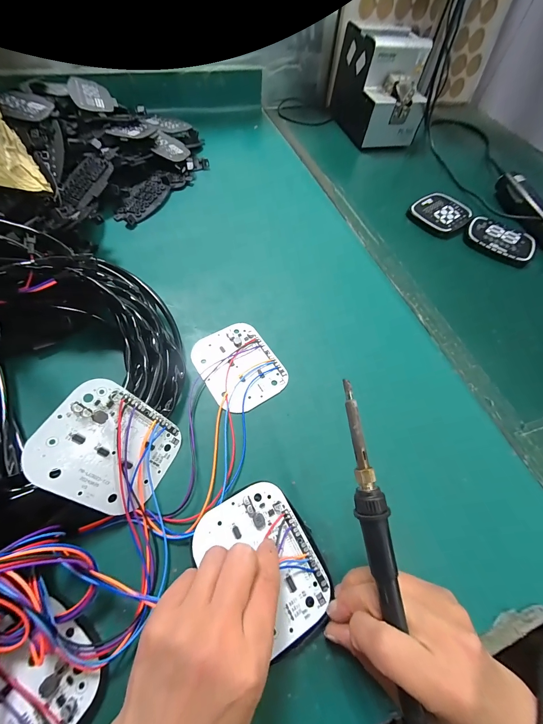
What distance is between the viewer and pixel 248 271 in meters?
0.398

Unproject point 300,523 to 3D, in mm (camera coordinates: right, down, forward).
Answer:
(24, 136, 236)

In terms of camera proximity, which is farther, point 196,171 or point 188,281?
point 196,171

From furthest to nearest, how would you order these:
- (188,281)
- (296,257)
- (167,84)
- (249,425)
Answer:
(167,84), (296,257), (188,281), (249,425)

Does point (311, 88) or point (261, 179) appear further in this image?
point (311, 88)

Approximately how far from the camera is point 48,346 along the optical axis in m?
0.305

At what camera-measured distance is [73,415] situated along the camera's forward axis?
0.676 feet

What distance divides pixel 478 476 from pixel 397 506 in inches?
4.52

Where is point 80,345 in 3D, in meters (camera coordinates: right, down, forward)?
(-0.215, -0.018, 0.315)

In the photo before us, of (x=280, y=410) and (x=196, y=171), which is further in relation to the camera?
(x=196, y=171)

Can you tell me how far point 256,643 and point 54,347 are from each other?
326 mm

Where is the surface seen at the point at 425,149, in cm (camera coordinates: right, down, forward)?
(34.5, -47.8, 62.8)

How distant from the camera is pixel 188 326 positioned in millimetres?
334

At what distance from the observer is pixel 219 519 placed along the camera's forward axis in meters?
0.232

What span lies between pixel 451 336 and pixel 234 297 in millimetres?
288

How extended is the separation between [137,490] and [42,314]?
21.8 centimetres

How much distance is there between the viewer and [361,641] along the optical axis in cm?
16.0

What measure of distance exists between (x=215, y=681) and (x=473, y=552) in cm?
32.8

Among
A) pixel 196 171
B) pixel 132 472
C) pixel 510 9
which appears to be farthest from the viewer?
pixel 510 9

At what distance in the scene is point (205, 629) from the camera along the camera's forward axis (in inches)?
5.81

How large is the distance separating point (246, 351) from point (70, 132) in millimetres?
477

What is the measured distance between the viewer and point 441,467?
0.357 metres

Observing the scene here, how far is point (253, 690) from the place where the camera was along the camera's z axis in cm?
13.8
